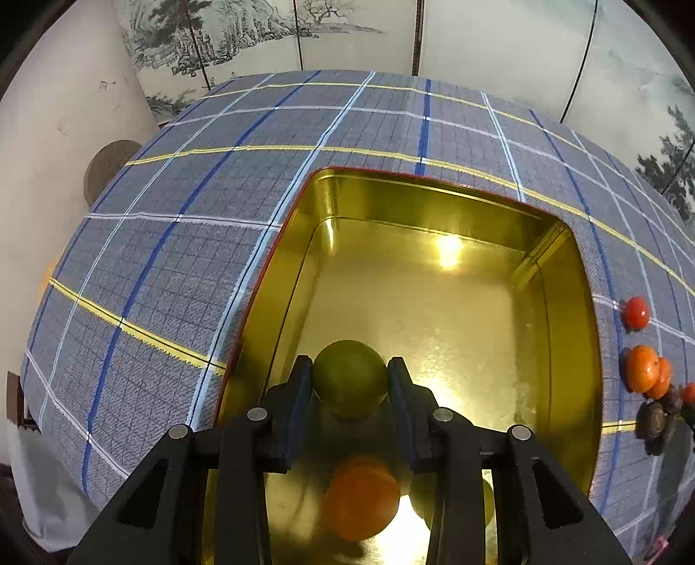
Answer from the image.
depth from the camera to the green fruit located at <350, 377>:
4.1 in.
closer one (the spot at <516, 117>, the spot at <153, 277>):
The spot at <153, 277>.
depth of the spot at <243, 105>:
12.5 in.
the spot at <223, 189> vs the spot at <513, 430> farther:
The spot at <223, 189>.
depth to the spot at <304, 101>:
11.9 in.
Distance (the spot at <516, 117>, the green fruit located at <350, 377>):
18.4 in.
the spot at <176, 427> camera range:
2.5 in.
